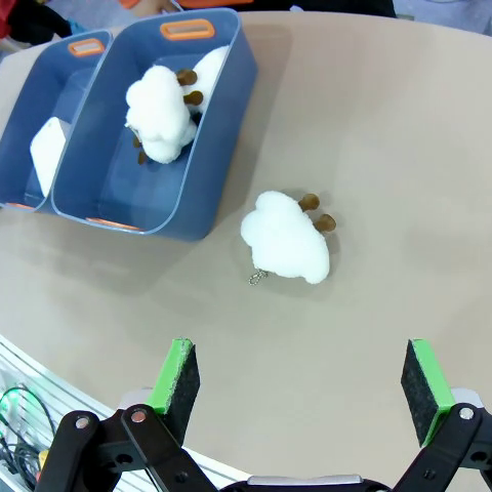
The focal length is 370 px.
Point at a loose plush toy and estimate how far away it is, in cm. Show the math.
Location: (287, 236)
Endpoints: (241, 228), (325, 240)
Size in the image = √((325 − 241)² + (240 − 228)²) = 85 px
Physical size ≈ 8.9 cm
Depth = focal length × physical size / size in the image = 370 × 8.9 / 85 = 38.7 cm
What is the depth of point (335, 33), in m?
0.433
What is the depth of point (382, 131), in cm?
40.0
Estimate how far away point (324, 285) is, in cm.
39.1
